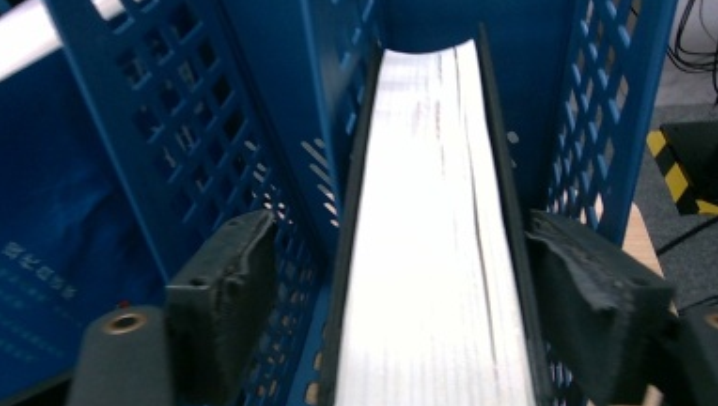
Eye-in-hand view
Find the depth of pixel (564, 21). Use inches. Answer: ~6.8 inches
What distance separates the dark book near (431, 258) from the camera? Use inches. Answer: ~3.1 inches
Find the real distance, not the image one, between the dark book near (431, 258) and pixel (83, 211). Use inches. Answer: ~5.7 inches
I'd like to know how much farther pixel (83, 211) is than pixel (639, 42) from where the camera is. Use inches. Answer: ~2.4 inches
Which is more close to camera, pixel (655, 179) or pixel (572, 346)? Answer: pixel (572, 346)
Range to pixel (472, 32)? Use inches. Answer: ~7.3 inches
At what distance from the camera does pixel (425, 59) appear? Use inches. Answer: ~5.4 inches
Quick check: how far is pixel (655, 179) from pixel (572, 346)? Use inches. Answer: ~50.6 inches
